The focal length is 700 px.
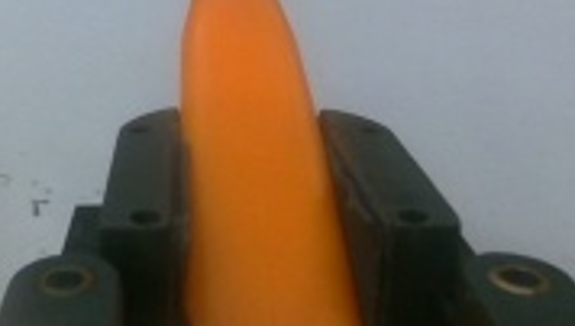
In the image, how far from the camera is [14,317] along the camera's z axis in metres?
0.064

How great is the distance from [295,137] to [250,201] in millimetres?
18

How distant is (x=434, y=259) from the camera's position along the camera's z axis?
8.0 centimetres

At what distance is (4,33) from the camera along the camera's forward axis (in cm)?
31.1

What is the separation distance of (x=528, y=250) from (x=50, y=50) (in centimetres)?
20.8

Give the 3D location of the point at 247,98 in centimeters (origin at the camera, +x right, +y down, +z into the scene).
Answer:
(-0.7, -1.1, 11.8)

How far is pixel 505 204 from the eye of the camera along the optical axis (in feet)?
0.746

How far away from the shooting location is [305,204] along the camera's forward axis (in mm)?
95

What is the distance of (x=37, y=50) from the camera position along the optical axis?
30.1 centimetres

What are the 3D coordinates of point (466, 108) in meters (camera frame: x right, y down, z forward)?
(0.062, -0.020, 0.261)

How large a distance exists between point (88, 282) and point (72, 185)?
0.581 feet

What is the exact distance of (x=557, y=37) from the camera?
0.951 feet

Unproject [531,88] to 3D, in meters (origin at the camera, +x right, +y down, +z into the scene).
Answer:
(0.087, -0.027, 0.268)

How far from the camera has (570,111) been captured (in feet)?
0.846

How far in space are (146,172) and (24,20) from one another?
10.38 inches

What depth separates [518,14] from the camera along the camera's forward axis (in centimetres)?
30.4
